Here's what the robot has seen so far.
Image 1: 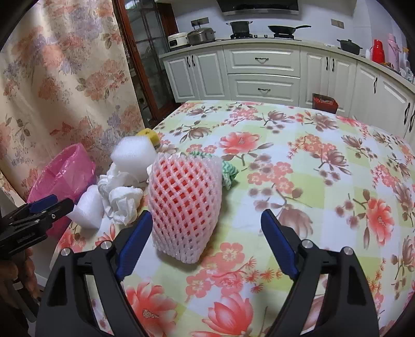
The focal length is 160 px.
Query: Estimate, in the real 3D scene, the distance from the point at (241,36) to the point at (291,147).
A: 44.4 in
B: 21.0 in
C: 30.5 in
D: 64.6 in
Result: D
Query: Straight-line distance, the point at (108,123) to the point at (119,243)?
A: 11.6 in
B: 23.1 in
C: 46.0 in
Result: B
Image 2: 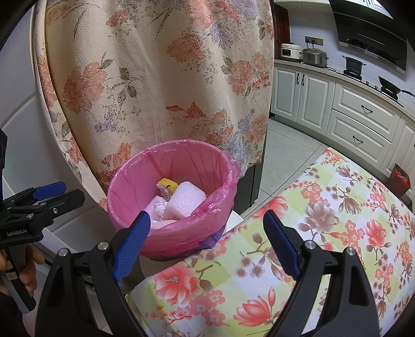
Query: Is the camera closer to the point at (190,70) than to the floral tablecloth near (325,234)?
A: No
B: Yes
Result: A
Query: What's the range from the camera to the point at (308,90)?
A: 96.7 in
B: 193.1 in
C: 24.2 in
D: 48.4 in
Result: D
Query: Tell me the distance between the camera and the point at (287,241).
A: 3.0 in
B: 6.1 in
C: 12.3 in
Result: A
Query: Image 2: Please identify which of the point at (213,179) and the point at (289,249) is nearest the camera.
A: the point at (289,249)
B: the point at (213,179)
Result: A
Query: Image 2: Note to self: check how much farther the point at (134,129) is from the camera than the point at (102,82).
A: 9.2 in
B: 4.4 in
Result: B
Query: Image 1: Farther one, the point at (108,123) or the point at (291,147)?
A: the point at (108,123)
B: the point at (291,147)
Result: A
